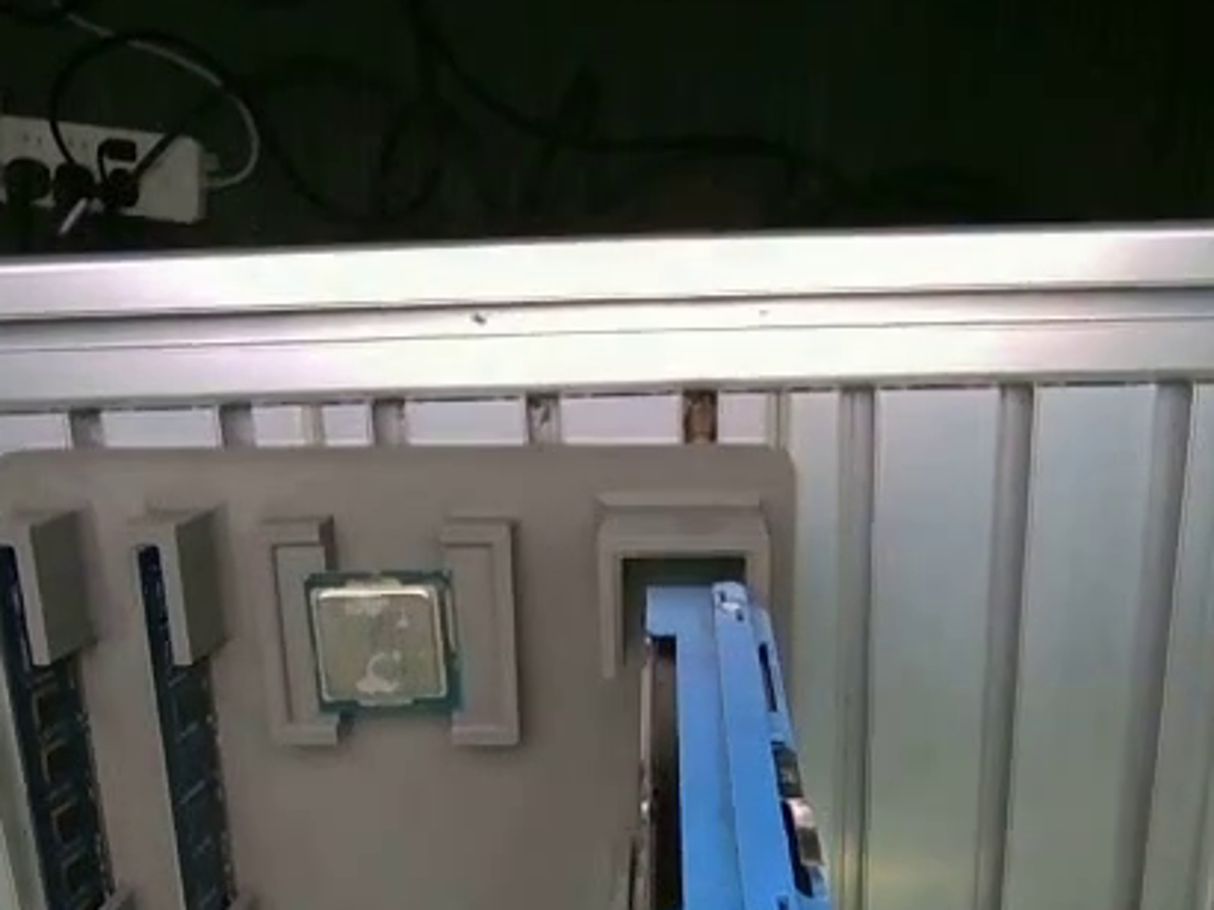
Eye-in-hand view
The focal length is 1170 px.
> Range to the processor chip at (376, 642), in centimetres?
29.5
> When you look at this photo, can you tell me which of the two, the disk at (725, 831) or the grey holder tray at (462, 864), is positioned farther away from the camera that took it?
grey holder tray
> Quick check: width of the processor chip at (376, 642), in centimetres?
3.6
